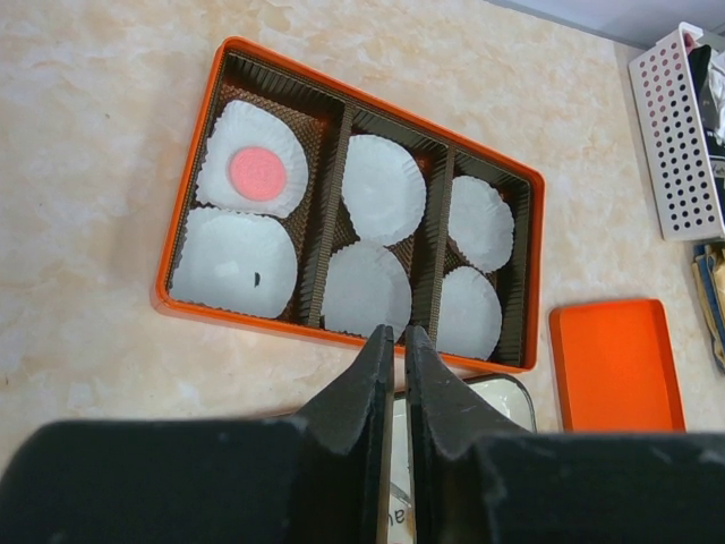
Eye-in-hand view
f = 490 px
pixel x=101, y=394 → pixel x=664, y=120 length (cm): 72
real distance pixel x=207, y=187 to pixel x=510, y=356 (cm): 30
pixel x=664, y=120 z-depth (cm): 64
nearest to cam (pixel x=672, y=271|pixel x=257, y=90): pixel x=257, y=90
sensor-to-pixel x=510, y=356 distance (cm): 45
